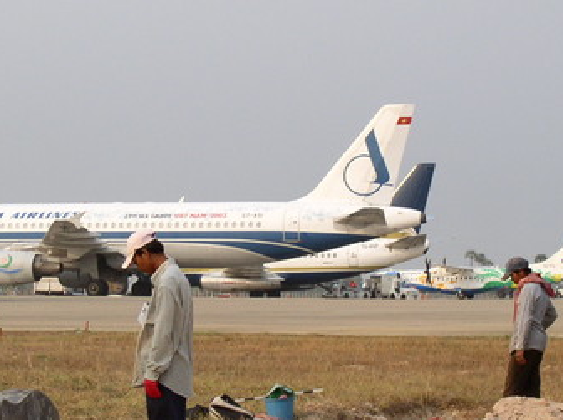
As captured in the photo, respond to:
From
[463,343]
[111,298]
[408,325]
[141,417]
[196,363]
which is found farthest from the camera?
[111,298]

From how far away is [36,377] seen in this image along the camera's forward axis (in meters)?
12.5

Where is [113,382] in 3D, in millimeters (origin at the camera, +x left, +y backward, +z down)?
(1712, -12451, 1757)

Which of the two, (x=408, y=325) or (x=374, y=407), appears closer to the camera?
(x=374, y=407)

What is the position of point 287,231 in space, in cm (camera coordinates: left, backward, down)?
(-20, -4334, 77)

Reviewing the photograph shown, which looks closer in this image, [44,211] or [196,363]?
[196,363]

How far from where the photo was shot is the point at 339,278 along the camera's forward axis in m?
50.9

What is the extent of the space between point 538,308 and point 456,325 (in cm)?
1695

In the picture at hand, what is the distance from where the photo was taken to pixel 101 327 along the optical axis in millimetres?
23479

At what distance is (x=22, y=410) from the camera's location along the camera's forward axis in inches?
232

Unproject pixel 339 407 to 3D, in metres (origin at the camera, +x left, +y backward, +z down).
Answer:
(-0.52, -11.13, 1.78)

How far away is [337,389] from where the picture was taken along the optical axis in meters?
12.4

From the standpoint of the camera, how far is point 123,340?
18742 millimetres

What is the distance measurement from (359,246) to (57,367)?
38.5 m

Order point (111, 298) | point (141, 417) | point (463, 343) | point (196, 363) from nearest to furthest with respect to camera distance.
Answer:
point (141, 417)
point (196, 363)
point (463, 343)
point (111, 298)

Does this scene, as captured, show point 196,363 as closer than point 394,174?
Yes

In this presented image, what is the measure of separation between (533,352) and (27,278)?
115ft

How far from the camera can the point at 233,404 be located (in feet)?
33.2

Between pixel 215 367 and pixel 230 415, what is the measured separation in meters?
4.22

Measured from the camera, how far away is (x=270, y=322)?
26.3 metres

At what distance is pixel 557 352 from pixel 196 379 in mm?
6484

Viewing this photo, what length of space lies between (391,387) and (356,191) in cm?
3219

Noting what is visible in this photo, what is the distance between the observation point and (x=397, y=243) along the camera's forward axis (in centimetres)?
5050
